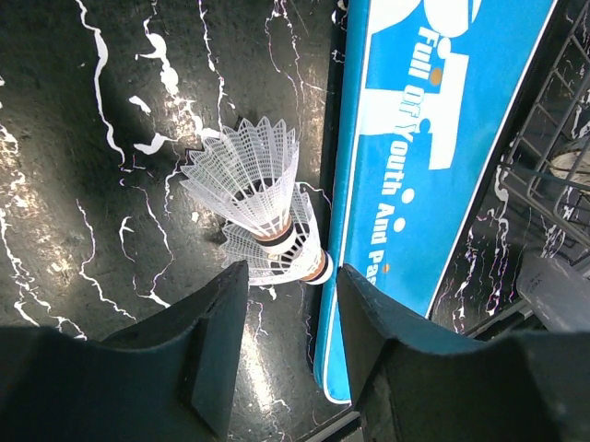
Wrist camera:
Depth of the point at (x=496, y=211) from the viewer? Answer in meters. 0.370 m
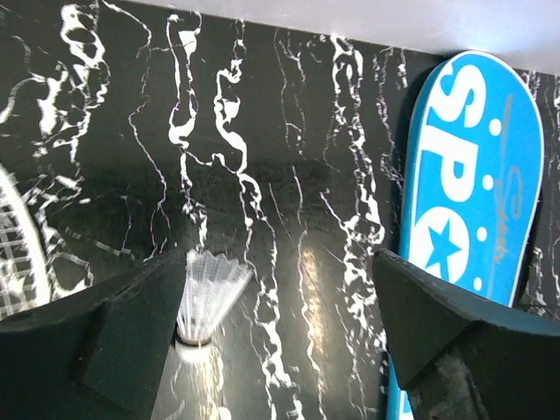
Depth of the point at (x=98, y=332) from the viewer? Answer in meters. 0.081 m
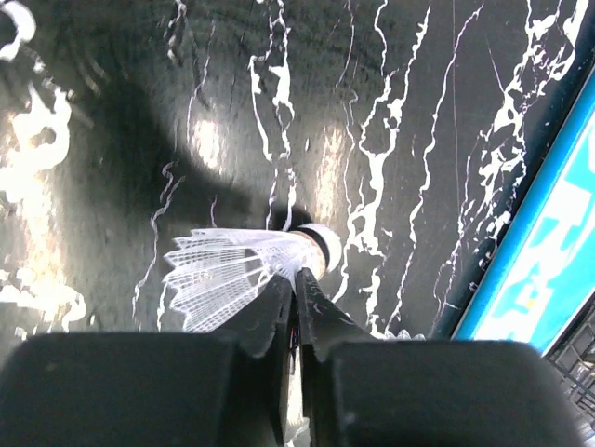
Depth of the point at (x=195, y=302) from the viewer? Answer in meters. 0.180 m
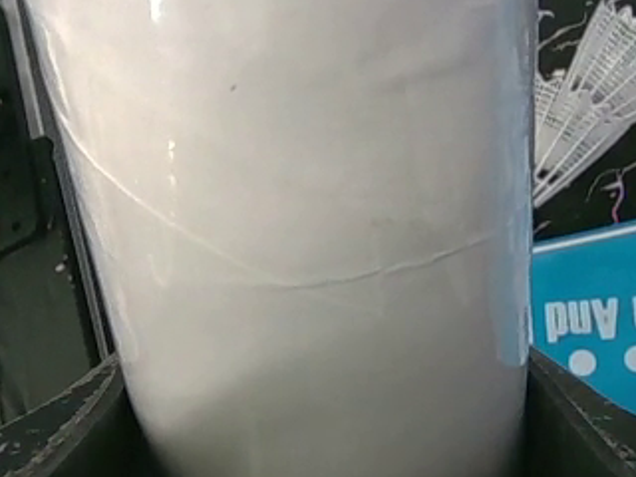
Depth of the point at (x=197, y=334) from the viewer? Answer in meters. 0.094 m
